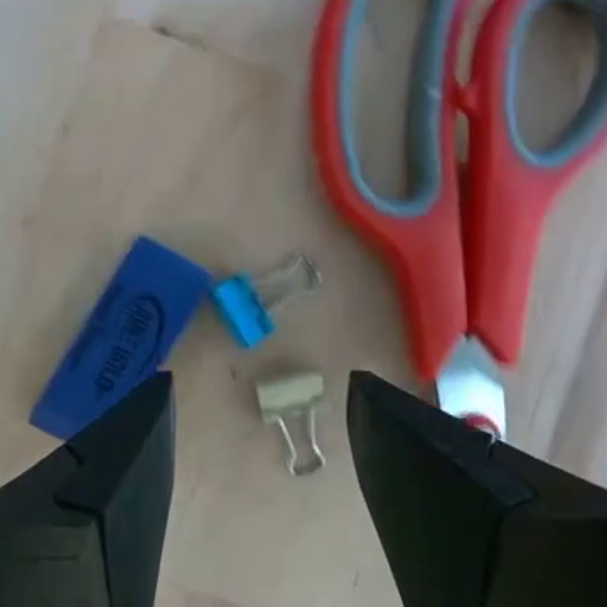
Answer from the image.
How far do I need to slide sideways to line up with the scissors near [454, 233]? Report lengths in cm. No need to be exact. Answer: right: 4 centimetres
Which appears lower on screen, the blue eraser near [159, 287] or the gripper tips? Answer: the gripper tips
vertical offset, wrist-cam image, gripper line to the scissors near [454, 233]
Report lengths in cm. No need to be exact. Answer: up: 3 centimetres
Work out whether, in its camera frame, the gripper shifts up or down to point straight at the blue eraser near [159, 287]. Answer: up
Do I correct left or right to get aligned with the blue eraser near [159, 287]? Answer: left
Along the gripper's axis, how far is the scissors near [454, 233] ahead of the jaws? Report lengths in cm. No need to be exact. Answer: 2 centimetres
